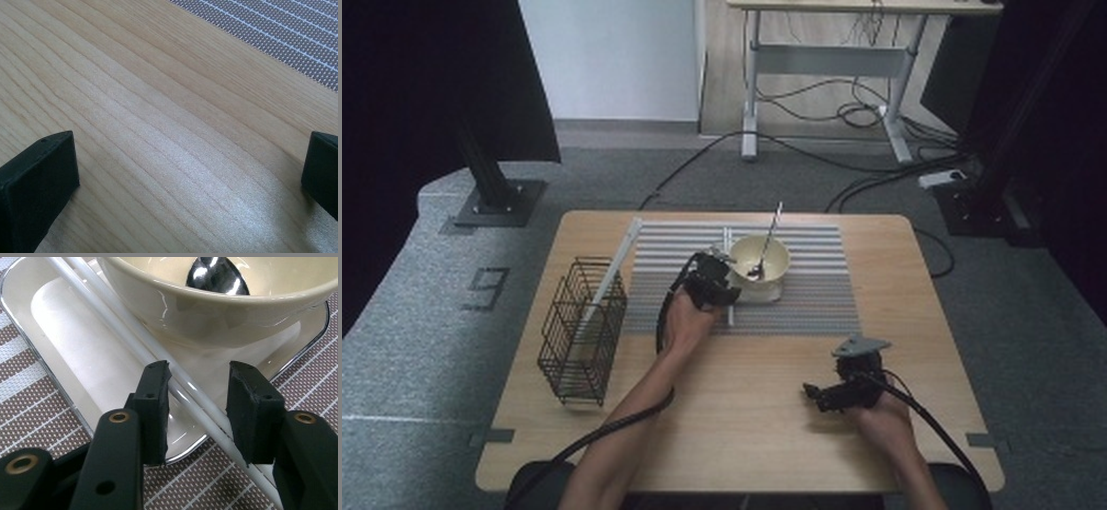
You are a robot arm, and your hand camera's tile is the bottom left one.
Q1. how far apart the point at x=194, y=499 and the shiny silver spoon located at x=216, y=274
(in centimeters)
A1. 11.3 centimeters

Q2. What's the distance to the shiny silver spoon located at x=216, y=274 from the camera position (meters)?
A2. 0.123 meters

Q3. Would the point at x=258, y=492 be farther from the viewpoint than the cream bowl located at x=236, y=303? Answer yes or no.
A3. Yes

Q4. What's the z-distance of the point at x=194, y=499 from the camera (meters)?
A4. 0.112 meters

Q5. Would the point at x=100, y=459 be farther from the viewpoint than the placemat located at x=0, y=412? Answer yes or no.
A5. No

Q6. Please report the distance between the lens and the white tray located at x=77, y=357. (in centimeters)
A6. 13.9 centimeters

